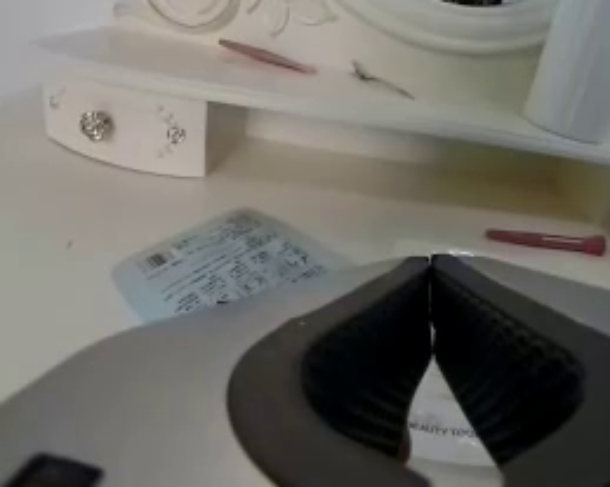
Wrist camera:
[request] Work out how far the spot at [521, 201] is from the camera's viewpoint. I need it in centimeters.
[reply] 32.7cm.
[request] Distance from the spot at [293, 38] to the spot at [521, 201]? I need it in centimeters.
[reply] 29.6cm.
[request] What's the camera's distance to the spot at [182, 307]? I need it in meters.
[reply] 0.211m.
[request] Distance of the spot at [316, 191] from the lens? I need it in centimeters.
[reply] 32.3cm.
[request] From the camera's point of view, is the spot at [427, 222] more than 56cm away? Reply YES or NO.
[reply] NO.
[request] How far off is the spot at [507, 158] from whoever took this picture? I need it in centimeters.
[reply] 35.8cm.
